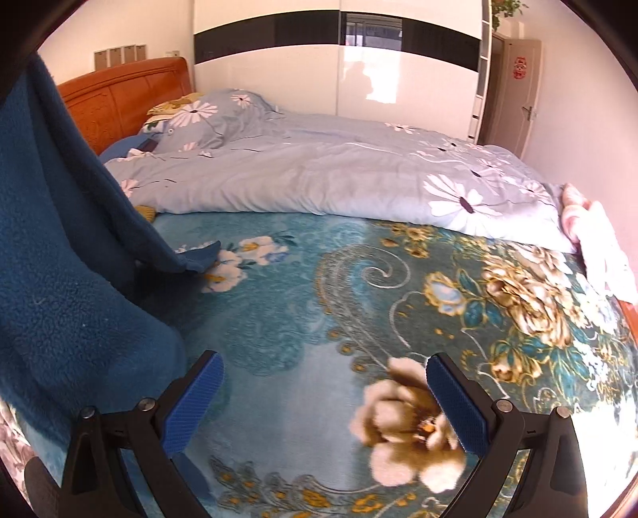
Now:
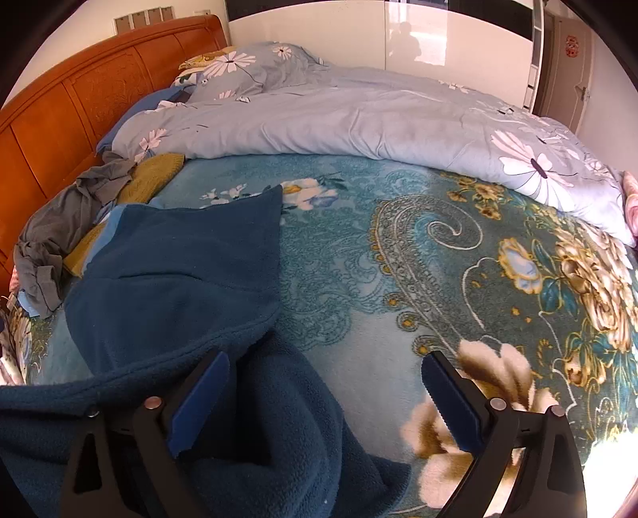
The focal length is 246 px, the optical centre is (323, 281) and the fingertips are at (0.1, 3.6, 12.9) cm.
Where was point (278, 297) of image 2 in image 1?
[246, 337]
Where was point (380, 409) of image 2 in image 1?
[330, 412]
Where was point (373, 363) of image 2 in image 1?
[320, 380]
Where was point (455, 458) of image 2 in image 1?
[396, 445]
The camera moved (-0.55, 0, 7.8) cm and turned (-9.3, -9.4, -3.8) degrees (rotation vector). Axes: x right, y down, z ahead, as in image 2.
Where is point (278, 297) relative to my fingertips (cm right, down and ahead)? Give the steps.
In image 1: (246, 337)
Lens distortion: too large to triangulate
Depth by eye ≈ 22.2 cm
Right of the camera = (x − centre x) × depth / focal length = (278 − 323) × 22.2 / 246 = -4.1 cm
Down from the camera = (y − centre y) × depth / focal length = (297 − 281) × 22.2 / 246 = 1.4 cm
Offset = (right, down, depth) − fingertips = (-4.1, 1.4, 22.2) − (0.1, 3.6, 12.9) = (-4.2, -2.2, 9.3) cm
If I closed now, would that point be between the fingertips? no
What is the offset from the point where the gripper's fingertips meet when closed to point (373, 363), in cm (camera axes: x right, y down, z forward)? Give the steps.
In image 1: (320, 380)
Lens distortion: too large to triangulate
Depth by eye ≈ 19.6 cm
Right of the camera ≈ 4.2 cm
Down from the camera ≈ 6.9 cm
Offset = (right, down, depth) − fingertips = (4.2, 6.9, 19.6) − (0.1, 3.6, 12.9) = (4.1, 3.3, 6.7) cm
If I closed now, would that point be between the fingertips? no
